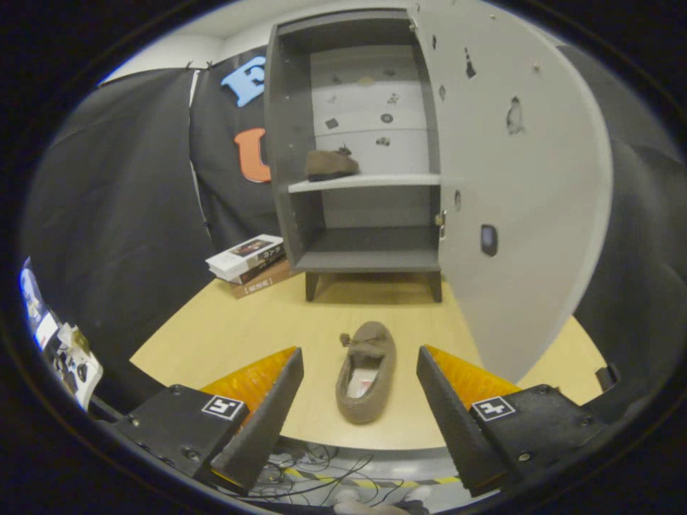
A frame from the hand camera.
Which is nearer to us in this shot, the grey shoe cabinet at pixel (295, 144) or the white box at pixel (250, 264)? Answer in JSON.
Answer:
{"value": "grey shoe cabinet"}
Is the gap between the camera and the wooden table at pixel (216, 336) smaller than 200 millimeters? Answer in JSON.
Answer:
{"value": false}
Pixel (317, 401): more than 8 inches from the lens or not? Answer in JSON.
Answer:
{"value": true}
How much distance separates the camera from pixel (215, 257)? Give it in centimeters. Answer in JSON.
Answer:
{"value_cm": 69.9}
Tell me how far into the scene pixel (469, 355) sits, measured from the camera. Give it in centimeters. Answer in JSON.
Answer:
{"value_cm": 36.2}
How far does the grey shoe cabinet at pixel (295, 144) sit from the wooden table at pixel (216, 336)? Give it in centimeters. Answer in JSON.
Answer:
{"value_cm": 59.3}
